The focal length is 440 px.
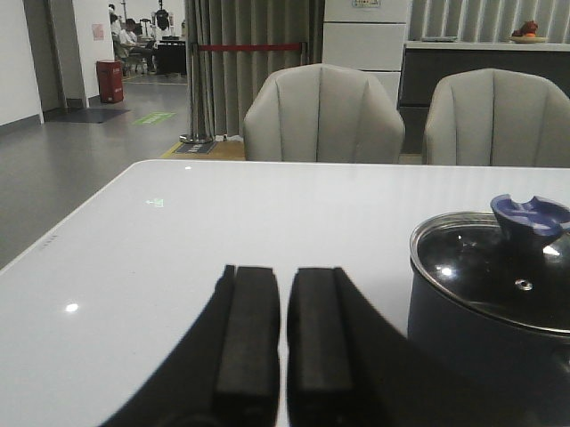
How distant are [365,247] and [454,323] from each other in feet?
0.848

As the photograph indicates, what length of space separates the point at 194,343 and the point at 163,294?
40.9 centimetres

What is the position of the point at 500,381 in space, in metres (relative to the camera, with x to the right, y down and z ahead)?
(0.150, 0.131, 0.306)

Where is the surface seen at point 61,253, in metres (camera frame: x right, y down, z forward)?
(-0.263, 0.070, 0.517)

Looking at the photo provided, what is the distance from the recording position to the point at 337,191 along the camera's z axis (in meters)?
0.768

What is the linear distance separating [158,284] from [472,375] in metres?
0.321

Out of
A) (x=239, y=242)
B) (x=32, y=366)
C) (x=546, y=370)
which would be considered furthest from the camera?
(x=239, y=242)

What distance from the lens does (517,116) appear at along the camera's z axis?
1331 mm

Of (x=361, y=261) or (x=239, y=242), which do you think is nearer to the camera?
(x=361, y=261)

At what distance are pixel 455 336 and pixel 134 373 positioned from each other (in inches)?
10.01

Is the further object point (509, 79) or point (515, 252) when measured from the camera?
point (509, 79)

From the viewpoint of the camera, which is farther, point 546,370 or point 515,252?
point 515,252

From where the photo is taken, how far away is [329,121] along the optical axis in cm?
139.7

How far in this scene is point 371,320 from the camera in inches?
3.42

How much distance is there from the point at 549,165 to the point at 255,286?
4.701ft

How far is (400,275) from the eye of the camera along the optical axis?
51.0 centimetres

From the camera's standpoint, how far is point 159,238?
582 mm

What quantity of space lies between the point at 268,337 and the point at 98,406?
31.0 centimetres

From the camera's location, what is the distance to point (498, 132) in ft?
4.443

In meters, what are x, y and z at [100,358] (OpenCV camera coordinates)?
(-0.159, 0.141, 0.377)

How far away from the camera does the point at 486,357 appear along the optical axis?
1.003 ft

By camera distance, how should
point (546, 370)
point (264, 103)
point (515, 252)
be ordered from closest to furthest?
point (546, 370) → point (515, 252) → point (264, 103)

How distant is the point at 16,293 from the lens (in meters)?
0.451
